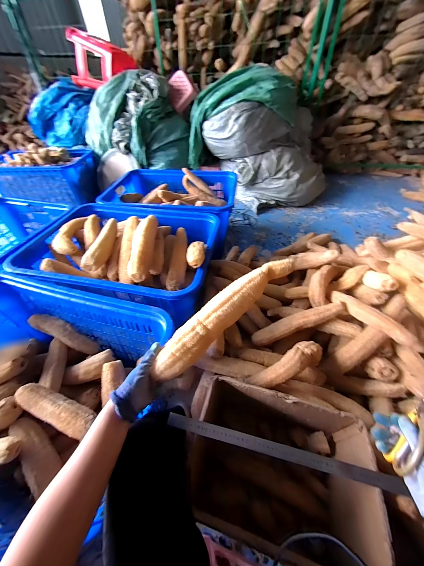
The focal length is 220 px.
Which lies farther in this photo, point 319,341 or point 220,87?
point 220,87

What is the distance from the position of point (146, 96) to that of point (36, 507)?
243.8 centimetres

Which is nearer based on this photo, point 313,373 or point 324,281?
point 313,373

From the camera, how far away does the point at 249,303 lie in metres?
0.473

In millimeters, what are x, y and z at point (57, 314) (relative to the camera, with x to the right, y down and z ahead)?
(-622, 126, 864)

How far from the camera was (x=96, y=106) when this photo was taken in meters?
1.971

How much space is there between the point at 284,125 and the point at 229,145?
0.491 metres

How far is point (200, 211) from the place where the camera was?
1157 millimetres

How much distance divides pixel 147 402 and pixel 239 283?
1.012 ft

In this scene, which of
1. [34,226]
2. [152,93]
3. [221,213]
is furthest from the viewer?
[152,93]

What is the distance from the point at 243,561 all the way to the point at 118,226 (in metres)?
1.279

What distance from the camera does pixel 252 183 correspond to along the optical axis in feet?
6.621

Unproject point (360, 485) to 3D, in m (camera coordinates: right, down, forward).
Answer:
(0.334, 0.453, 0.483)

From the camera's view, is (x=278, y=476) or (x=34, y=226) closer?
(x=278, y=476)

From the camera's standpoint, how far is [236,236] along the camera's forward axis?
1.688 metres

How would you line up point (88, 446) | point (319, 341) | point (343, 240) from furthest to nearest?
1. point (343, 240)
2. point (319, 341)
3. point (88, 446)

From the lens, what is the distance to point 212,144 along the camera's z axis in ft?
6.089

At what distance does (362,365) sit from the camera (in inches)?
32.16

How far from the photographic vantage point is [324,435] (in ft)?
2.105

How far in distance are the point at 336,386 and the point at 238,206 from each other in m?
1.615

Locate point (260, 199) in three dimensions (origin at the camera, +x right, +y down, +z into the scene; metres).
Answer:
(0.458, -0.788, 2.020)

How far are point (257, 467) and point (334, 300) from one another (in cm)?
65.8

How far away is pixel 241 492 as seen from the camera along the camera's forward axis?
0.648 metres
